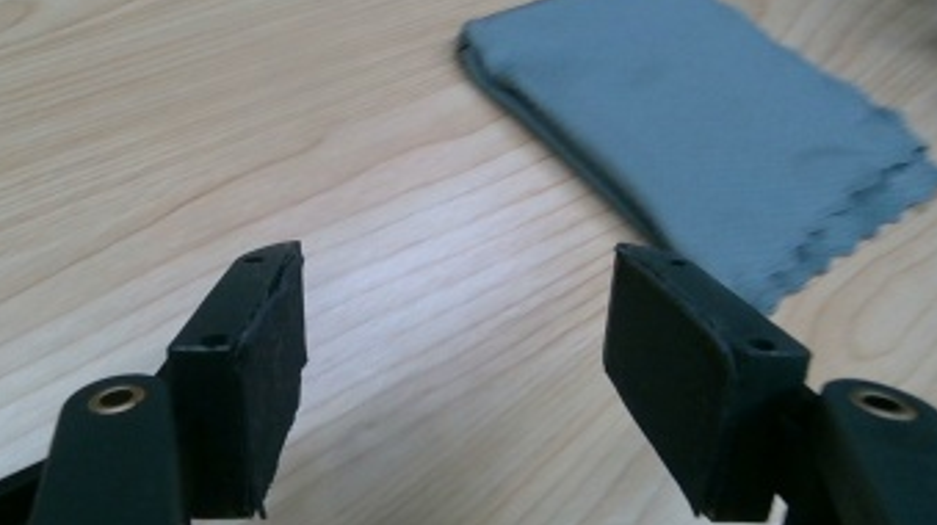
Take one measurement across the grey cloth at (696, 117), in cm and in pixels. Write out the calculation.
Actual size ~ 13.0 cm
Opposite edges: (540, 0), (858, 240)
Size in pixels = sqrt((858 - 540)**2 + (240 - 0)**2) = 398 px
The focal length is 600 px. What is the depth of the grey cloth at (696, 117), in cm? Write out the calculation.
Distance from the camera = focal length * actual size / size in pixels = 600 * 13.0 / 398 = 19.6 cm
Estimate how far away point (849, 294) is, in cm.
16.5
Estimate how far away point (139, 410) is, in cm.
6.3
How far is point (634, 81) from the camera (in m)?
0.206
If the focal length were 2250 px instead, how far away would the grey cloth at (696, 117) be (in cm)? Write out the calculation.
Distance from the camera = focal length * actual size / size in pixels = 2250 * 13.0 / 398 = 73.5 cm
